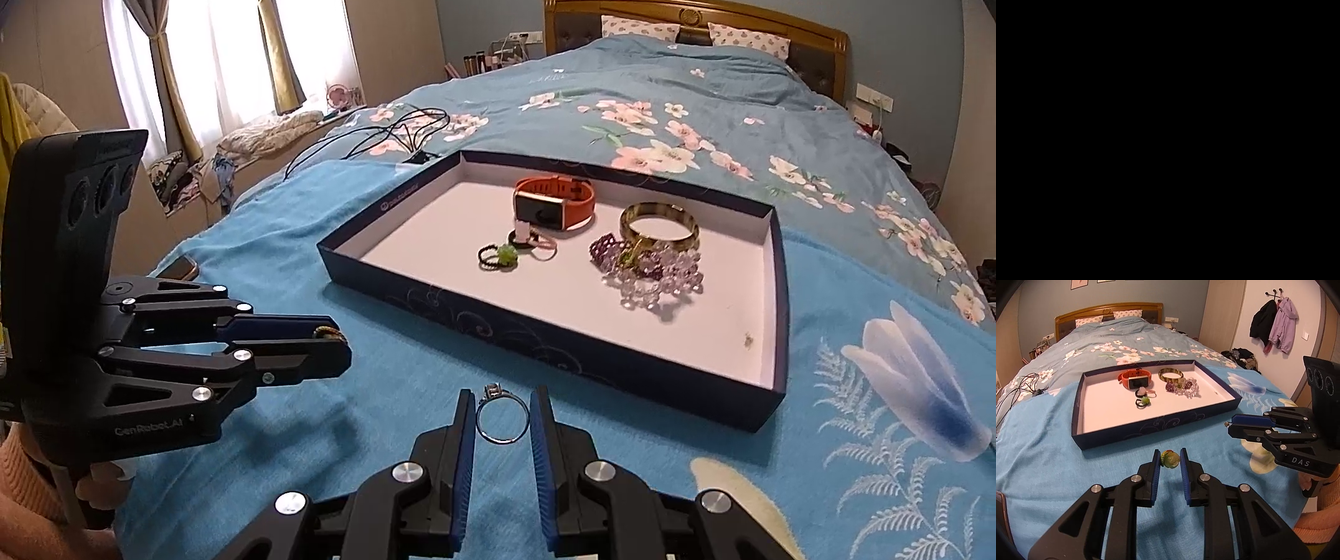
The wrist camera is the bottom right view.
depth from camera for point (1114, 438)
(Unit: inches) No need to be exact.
about 6 in
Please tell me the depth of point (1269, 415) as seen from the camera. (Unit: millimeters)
about 137 mm
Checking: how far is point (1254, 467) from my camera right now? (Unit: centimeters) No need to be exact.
about 16 cm
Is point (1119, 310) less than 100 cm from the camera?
nope
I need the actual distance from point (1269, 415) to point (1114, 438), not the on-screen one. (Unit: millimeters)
about 206 mm
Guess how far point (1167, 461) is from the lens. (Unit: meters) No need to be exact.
about 0.12 m
